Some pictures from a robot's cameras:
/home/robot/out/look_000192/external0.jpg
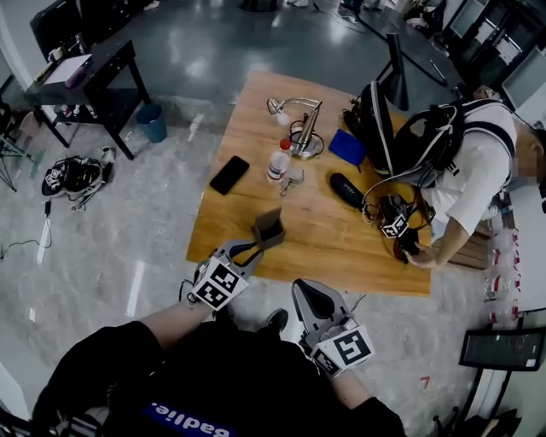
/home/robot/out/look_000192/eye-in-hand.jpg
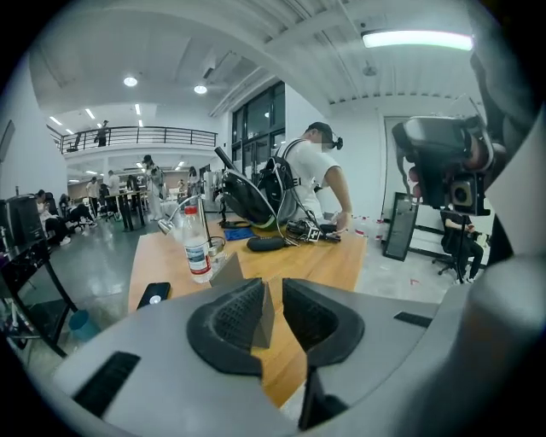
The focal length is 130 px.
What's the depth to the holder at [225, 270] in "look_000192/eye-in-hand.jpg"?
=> 18 cm.
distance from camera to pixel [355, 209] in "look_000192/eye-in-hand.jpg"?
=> 249 cm.
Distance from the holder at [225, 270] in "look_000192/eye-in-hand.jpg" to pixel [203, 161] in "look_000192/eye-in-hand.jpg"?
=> 624 cm.
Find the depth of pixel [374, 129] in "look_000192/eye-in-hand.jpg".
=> 186 cm.
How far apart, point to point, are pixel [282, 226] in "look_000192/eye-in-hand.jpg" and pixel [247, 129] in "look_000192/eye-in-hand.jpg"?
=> 500 cm.
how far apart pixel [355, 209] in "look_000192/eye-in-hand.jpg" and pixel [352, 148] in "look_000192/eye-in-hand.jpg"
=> 129 cm.
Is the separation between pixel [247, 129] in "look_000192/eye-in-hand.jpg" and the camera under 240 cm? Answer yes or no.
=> No.
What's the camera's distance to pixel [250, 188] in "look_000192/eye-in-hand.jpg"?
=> 58 cm.
